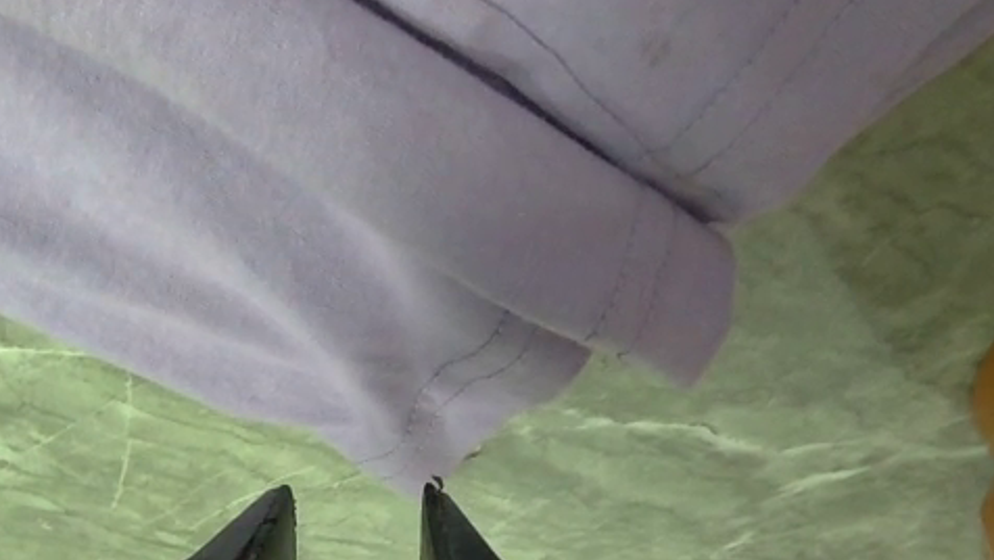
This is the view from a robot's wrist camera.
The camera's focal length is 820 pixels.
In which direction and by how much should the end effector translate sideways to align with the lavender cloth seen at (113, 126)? left by 3.8 cm
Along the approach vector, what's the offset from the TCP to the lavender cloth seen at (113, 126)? 3.5 cm
